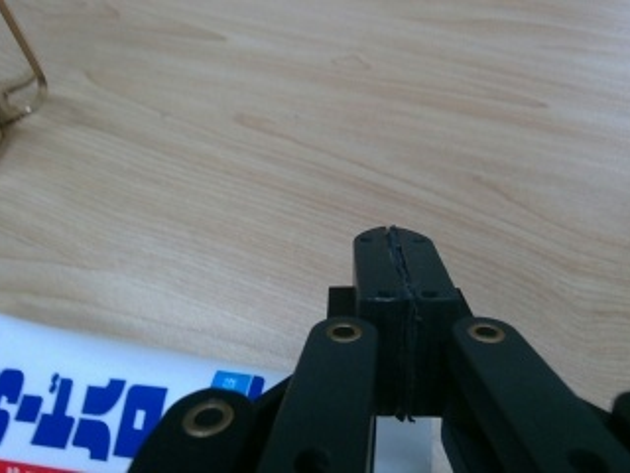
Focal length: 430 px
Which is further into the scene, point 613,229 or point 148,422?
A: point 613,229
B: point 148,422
A
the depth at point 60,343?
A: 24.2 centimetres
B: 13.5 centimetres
B
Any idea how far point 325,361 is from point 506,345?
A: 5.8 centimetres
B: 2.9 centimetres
B
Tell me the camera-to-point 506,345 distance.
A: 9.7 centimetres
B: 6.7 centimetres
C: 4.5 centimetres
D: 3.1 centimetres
B
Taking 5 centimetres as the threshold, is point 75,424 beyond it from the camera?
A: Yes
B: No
A
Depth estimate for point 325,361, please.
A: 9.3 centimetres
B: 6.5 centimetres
B
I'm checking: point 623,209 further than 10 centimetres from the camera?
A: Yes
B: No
A
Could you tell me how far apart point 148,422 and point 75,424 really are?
2.2 centimetres
